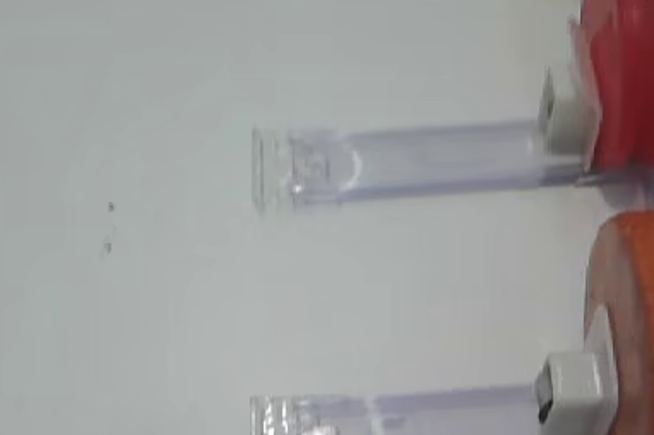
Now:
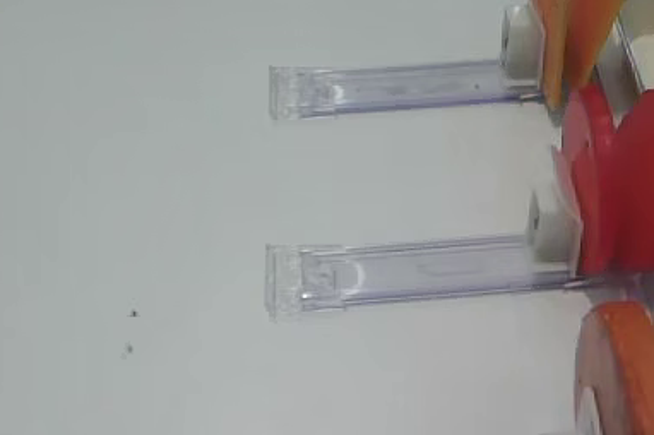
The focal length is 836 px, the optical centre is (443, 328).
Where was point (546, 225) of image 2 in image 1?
[561, 112]
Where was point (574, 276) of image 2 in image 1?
[588, 170]
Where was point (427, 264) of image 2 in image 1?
[428, 154]
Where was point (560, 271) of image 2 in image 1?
[573, 164]
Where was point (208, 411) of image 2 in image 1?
[192, 315]
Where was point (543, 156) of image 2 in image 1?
[561, 31]
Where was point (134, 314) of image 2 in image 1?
[109, 206]
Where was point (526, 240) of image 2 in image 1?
[537, 128]
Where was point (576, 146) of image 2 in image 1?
[598, 20]
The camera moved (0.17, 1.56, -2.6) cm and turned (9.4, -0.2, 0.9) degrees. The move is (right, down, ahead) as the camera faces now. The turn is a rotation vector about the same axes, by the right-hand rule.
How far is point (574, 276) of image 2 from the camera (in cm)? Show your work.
Same point in image 1: (588, 170)
Lens distortion: small
Corrected for the turn = (588, 170) rotated by (-9.4, 0.2, -0.9) degrees = (587, 307)
Disparity in y = 307 - 276 = 31 px
Pixels from centre = 307 - 328 = -21 px
Depth = (focal length × move down - pixels from centre × move ahead) / disparity = (836 × 1.56 - (-21) × (-2.6)) / 31 = (1304.16 - 54.6) / 31 = 1249.56 / 31 = 40.3 cm
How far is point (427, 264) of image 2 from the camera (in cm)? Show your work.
Same point in image 1: (428, 154)
Lens distortion: small
Corrected for the turn = (428, 154) rotated by (-9.4, 0.2, -0.9) degrees = (430, 294)
Disparity in y = 294 - 264 = 30 px
Pixels from centre = 294 - 328 = -34 px
Depth = (focal length × move down - pixels from centre × move ahead) / disparity = (836 × 1.56 - (-34) × (-2.6)) / 30 = (1304.16 - 88.4) / 30 = 1215.76 / 30 = 40.5 cm
